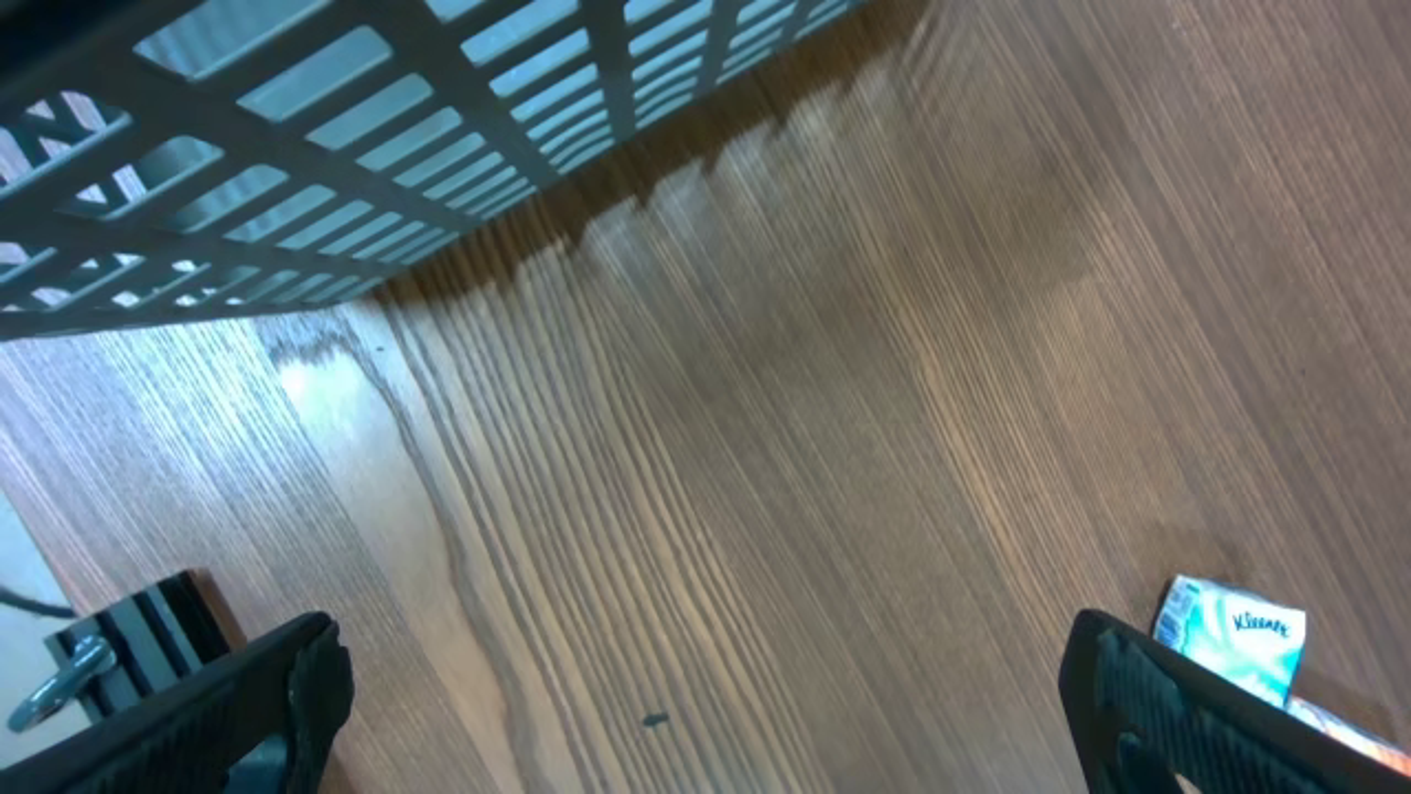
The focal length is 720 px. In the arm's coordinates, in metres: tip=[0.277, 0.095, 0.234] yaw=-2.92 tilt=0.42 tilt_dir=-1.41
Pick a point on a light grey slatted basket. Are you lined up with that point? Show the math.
Light grey slatted basket: pixel (261, 144)
Going straight down, the gripper lands at: (691, 453)
Error right in the picture ≈ -0.084 m
Error up in the picture ≈ 0.081 m
Picture right, in the arm's axes = (cos(yaw), sin(yaw)) = (cos(-2.92), sin(-2.92)) = (-0.976, -0.220)
Picture up, in the arm's axes = (-sin(yaw), cos(yaw)) = (0.220, -0.976)
Move = error right × picture right + error up × picture up = -0.084 × (-0.976, -0.220) + 0.081 × (0.220, -0.976) = (0.100, -0.061) m
Target = tip + move = (0.277, 0.095) + (0.100, -0.061) = (0.377, 0.034) m
Length of the move = √(0.100² + (-0.061)²) = 0.117 m
Lined up (within 0.02 m)? 0.117 ≥ 0.02, so no
